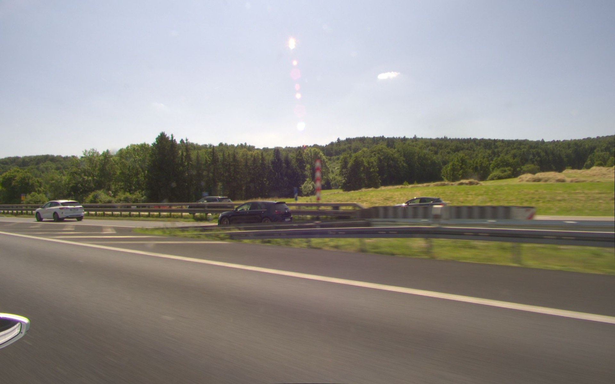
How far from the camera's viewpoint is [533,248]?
29.7 ft

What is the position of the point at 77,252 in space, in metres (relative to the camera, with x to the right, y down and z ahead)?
(-6.69, 1.53, 9.13)

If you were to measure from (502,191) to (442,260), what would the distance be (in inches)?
1111

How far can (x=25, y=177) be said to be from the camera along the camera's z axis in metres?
78.1

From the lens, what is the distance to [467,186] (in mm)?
34925

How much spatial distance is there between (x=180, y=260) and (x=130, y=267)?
114cm

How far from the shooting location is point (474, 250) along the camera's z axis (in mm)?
9028

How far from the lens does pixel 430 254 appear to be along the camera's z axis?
28.1ft

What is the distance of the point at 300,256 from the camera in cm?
847

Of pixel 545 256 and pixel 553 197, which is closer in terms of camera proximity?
pixel 545 256

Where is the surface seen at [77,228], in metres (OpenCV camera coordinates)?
(-12.46, 1.62, 17.00)

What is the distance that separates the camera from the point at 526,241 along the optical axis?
7378mm

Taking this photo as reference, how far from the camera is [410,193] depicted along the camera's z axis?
3543 cm

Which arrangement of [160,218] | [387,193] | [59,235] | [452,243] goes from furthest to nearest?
[387,193] > [160,218] > [59,235] > [452,243]

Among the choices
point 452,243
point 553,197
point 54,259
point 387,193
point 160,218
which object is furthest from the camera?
point 387,193

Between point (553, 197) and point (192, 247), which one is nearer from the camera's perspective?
point (192, 247)

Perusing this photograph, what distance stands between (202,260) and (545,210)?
98.3 feet

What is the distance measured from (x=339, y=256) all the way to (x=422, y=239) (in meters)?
2.84

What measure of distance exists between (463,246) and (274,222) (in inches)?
288

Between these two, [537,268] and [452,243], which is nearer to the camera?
[537,268]

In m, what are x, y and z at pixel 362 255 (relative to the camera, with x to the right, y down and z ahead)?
(1.50, 1.53, 8.64)

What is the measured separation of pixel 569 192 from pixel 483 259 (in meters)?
28.5

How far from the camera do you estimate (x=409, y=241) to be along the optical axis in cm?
924
